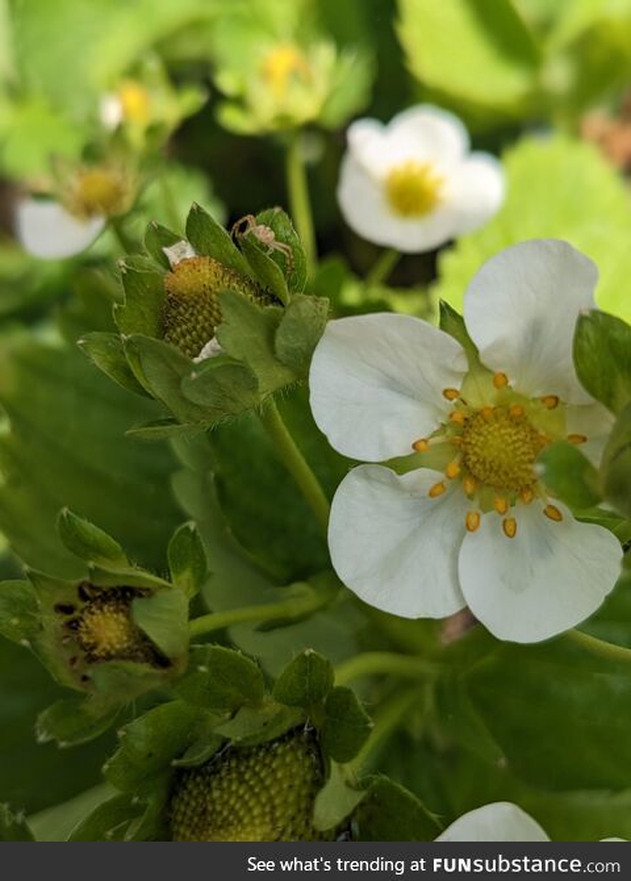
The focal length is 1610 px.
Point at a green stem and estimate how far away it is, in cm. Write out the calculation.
Position in the image: (300, 199)
Edges: (291, 136), (310, 274)
Span in the image = √((310 - 291)² + (274 - 136)²) = 139 px
Actual span ≈ 1.5 cm
Depth = focal length × actual span / span in the image = 1610 × 1.5 / 139 = 17.4 cm
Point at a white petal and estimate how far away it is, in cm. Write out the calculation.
Position in the image: (531, 314)
Edges: (530, 242), (534, 396)
Span in the image = √((534 - 530)² + (396 - 242)²) = 154 px
Actual span ≈ 1.1 cm
Depth = focal length × actual span / span in the image = 1610 × 1.1 / 154 = 11.5 cm
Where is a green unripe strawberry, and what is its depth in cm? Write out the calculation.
Position in the image: (251, 794)
Edges: (170, 818), (322, 773)
Span in the image = √((322 - 170)² + (818 - 773)²) = 159 px
Actual span ≈ 1.2 cm
Depth = focal length × actual span / span in the image = 1610 × 1.2 / 159 = 12.2 cm
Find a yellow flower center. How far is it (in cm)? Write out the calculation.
Position in the image: (496, 449)
Edges: (476, 530), (505, 375)
Span in the image = √((505 - 476)² + (530 - 375)²) = 158 px
Actual span ≈ 1.2 cm
Depth = focal length × actual span / span in the image = 1610 × 1.2 / 158 = 12.2 cm
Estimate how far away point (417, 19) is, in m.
0.205
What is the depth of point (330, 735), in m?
0.117
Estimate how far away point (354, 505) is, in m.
0.116
